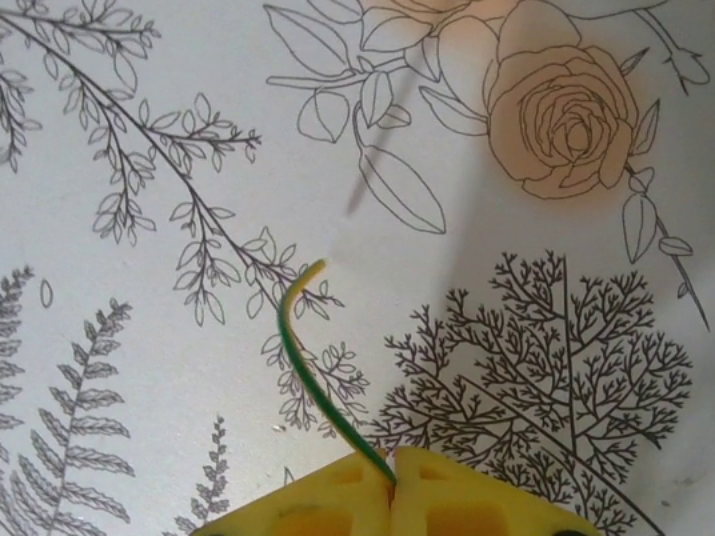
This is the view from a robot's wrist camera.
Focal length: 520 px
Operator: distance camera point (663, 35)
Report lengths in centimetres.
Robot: approximately 8.6 cm
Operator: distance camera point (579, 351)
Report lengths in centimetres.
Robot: approximately 9.3 cm
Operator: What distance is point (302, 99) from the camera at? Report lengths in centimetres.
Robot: approximately 9.3 cm
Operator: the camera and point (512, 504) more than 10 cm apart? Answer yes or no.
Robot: no
